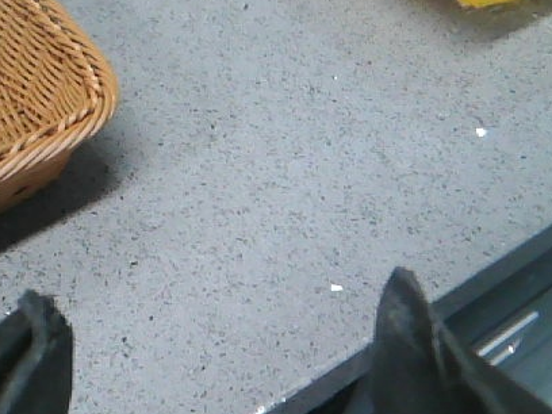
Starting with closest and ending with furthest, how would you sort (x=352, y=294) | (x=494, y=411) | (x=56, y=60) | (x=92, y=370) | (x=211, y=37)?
(x=494, y=411), (x=92, y=370), (x=352, y=294), (x=56, y=60), (x=211, y=37)

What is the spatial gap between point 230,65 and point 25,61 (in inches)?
4.98

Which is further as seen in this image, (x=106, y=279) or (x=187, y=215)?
(x=187, y=215)

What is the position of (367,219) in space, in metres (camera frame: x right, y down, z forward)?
(0.048, 0.007, 0.353)

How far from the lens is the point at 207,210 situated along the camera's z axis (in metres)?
0.354

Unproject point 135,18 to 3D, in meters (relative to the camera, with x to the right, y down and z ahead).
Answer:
(-0.097, -0.131, 0.455)

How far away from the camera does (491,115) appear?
40.1 centimetres

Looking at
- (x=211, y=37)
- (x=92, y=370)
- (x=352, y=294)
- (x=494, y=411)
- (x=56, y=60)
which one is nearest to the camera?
(x=494, y=411)

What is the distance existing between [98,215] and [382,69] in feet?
0.658

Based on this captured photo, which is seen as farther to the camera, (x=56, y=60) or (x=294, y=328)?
(x=56, y=60)

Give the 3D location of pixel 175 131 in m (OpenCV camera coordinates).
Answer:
(-0.060, -0.044, 0.389)

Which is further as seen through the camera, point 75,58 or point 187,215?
point 187,215

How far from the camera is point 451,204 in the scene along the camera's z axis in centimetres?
36.0

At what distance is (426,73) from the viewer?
42.3 centimetres

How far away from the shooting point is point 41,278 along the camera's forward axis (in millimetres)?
325

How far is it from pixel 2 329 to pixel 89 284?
0.237 m

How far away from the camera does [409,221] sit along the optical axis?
353 mm

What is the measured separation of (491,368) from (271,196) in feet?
0.899

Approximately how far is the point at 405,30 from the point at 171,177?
7.65 inches

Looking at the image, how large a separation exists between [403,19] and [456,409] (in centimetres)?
40.2

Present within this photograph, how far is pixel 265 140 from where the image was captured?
15.22 inches

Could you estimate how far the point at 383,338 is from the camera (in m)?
0.112

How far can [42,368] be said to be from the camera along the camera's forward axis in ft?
0.312
